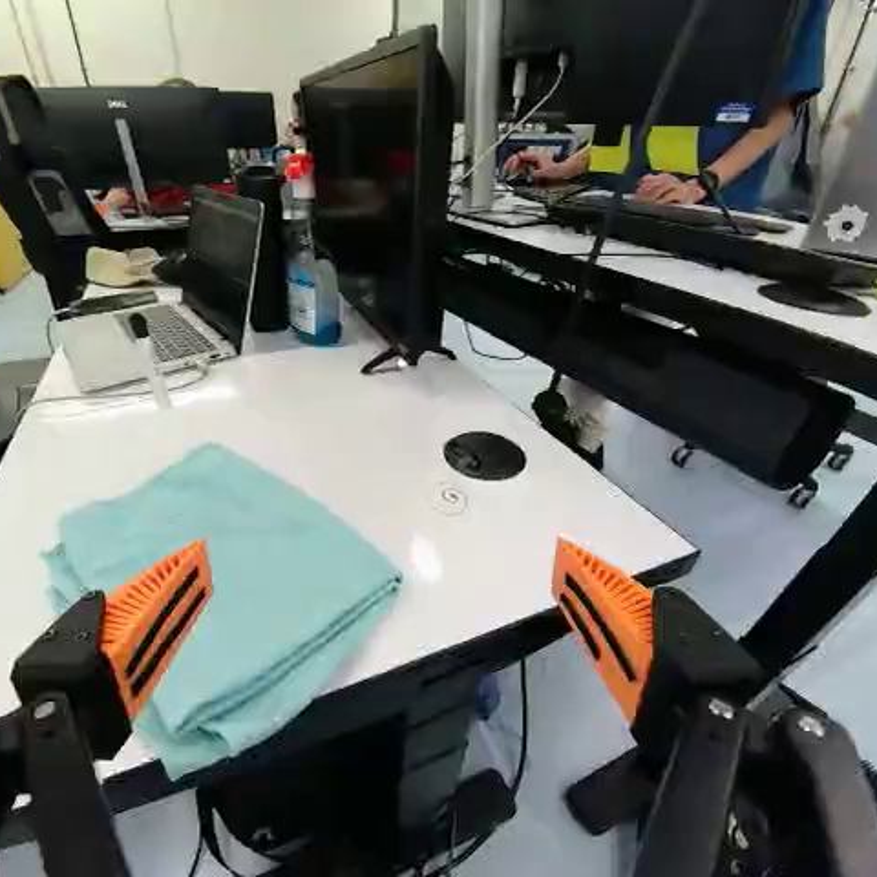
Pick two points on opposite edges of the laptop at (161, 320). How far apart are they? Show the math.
Actual size ≈ 33.3 cm
Edges: (87, 389), (261, 230)
Size in the image = √((261 - 87)² + (389 - 230)²) = 236 px
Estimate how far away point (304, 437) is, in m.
0.51
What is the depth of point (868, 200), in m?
0.43
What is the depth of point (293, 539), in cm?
37.5
